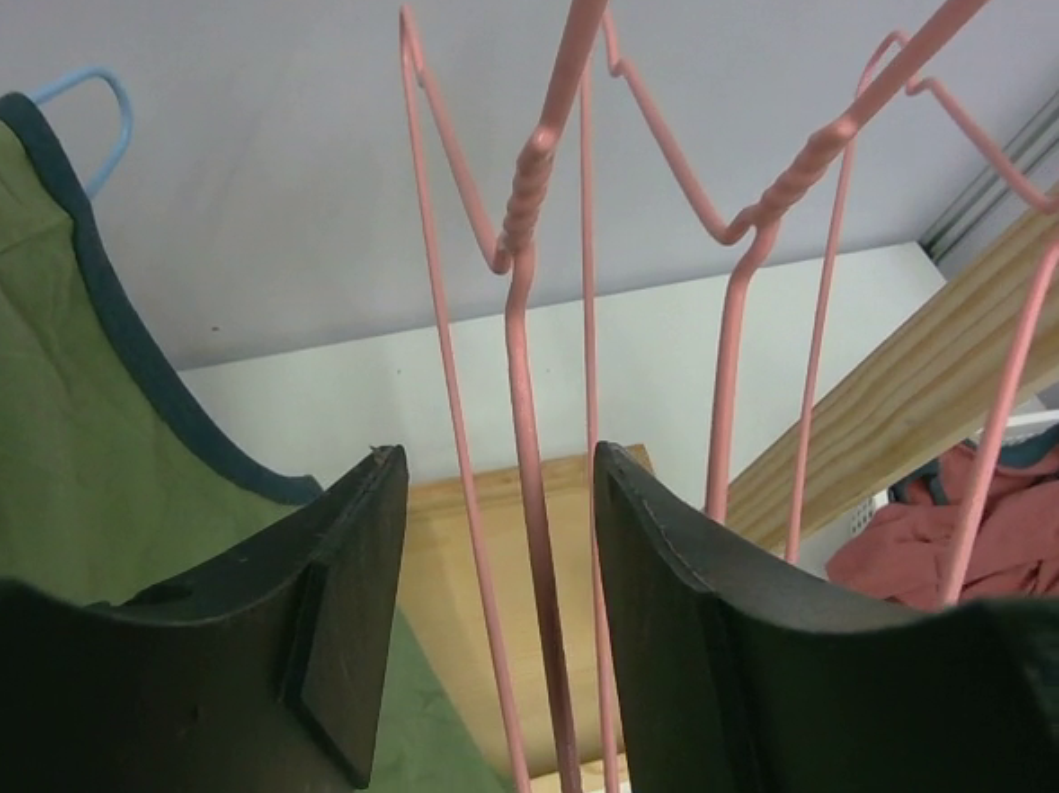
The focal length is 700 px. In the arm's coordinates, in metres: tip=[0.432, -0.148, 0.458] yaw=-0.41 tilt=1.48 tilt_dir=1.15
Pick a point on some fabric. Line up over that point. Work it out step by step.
Fabric: at (78, 477)
Spot straight below the gripper: (426, 718)
Gap right in the picture ≈ -0.144 m
Gap up in the picture ≈ 0.046 m
Picture right, in the arm's axes = (cos(yaw), sin(yaw)) = (cos(-0.41), sin(-0.41)) = (0.917, -0.399)
Picture up, in the arm's axes = (-sin(yaw), cos(yaw)) = (0.399, 0.917)
Move = gap right × picture right + gap up × picture up = -0.144 × (0.917, -0.399) + 0.046 × (0.399, 0.917) = (-0.114, 0.100) m
Target = tip + move = (0.432, -0.148) + (-0.114, 0.100) = (0.318, -0.048) m
Length of the move = √((-0.114)² + 0.100²) = 0.152 m
Lined up before the move (within 0.02 m)? 0.152 ≥ 0.02, so no
